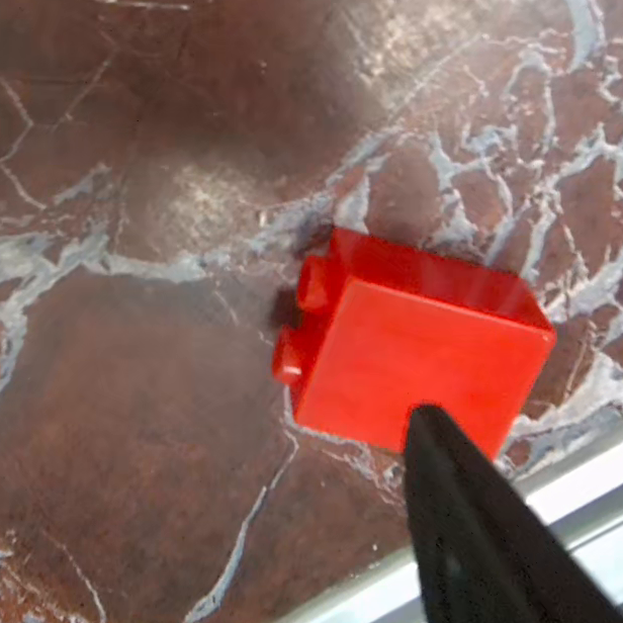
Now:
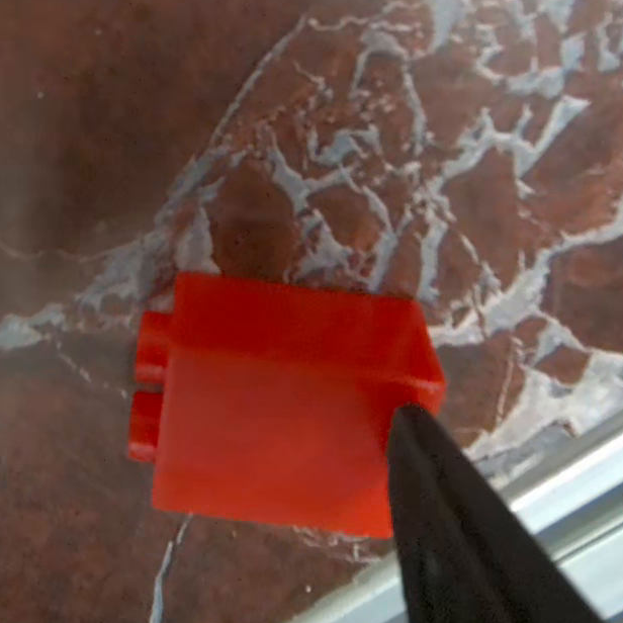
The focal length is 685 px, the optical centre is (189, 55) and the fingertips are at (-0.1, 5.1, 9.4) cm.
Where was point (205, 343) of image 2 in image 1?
[370, 279]
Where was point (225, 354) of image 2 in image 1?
[387, 289]
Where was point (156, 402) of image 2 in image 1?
[320, 327]
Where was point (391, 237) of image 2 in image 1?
[510, 220]
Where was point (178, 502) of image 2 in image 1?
[319, 422]
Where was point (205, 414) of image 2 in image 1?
[359, 343]
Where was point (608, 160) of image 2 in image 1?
out of view
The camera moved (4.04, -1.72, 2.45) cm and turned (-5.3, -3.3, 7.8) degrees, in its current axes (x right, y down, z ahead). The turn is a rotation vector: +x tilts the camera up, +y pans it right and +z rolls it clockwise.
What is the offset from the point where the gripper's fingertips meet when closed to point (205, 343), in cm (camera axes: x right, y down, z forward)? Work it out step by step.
Match in image 1: (370, 279)
Lens distortion: small
Corrected for the turn = (370, 279) rotated by (5.3, 3.3, -7.8) degrees = (432, 185)
Disparity in x = 432 − 205 = 227 px
Pixels from centre = 432 − 189 = 243 px
Depth = (focal length × move right − pixels from centre × move ahead) / disparity = (685 × 4.04 − 243 × 2.45) / 227 = (2767.4 − 595.35) / 227 = 2172.05 / 227 = 9.6 cm
Right of the camera ≈ 0.2 cm
Down from the camera ≈ 3.8 cm
Offset = (right, down, depth) − fingertips = (0.2, 3.8, 9.6) − (-0.1, 5.1, 9.4) = (0.3, -1.3, 0.2) cm
Is that point where the fingertips would close? maybe
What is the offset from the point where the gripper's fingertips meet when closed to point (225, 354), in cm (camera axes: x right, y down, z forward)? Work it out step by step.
Match in image 1: (387, 289)
Lens distortion: small
Corrected for the turn = (387, 289) rotated by (5.3, 3.3, -7.8) degrees = (451, 193)
Disparity in x = 451 − 225 = 226 px
Pixels from centre = 451 − 189 = 262 px
Depth = (focal length × move right − pixels from centre × move ahead) / disparity = (685 × 4.04 − 262 × 2.45) / 226 = (2767.4 − 641.9) / 226 = 2125.5 / 226 = 9.4 cm
Right of the camera ≈ 0.5 cm
Down from the camera ≈ 3.9 cm
Offset = (right, down, depth) − fingertips = (0.5, 3.9, 9.4) − (-0.1, 5.1, 9.4) = (0.6, -1.2, 0.0) cm
Is that point where the fingertips would close? maybe
